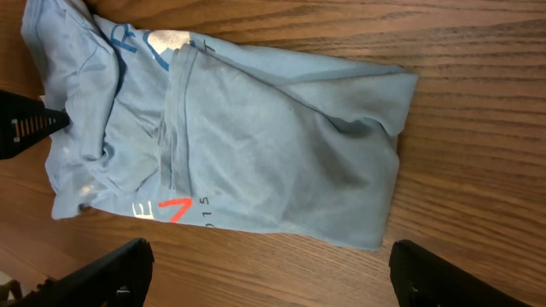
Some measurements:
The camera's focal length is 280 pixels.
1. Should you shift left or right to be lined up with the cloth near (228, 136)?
left
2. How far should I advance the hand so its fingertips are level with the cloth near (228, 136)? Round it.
6 in
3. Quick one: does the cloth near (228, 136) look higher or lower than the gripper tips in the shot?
higher
